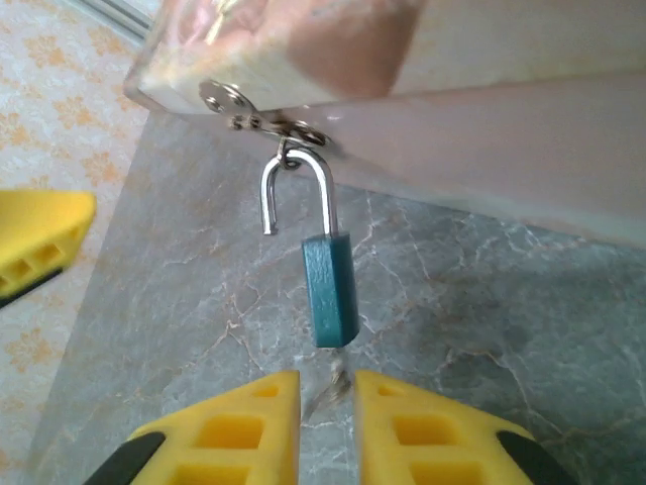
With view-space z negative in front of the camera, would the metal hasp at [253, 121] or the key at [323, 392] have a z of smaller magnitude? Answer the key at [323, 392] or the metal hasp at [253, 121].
the metal hasp

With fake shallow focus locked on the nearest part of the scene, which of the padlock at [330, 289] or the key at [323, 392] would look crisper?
the padlock

